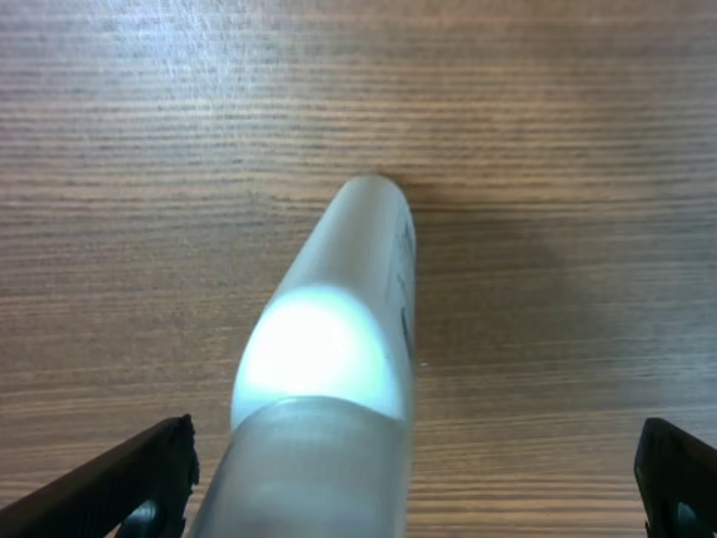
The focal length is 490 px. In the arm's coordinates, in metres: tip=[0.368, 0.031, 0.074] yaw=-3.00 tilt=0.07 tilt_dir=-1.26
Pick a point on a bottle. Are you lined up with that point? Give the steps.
Bottle: pixel (309, 480)
Spot straight below the gripper: (422, 272)
Gap right in the picture ~ -0.014 m
Gap up in the picture ~ 0.016 m (as if seen from straight overhead; perspective puts the point's pixel below the landing spot)
Picture right, in the arm's axes = (cos(yaw), sin(yaw)) = (cos(-3.00), sin(-3.00)) = (-0.990, -0.141)
Picture up, in the arm's axes = (-sin(yaw), cos(yaw)) = (0.141, -0.990)
Move = gap right * picture right + gap up * picture up = -0.014 * (-0.990, -0.141) + 0.016 * (0.141, -0.990) = (0.016, -0.014) m
Target = tip + move = (0.368, 0.031) + (0.016, -0.014) = (0.384, 0.017) m
Distance to move = sqrt(0.016**2 + (-0.014)**2) = 0.021 m
Lined up (within 0.02 m)? 0.021 >= 0.02, so no
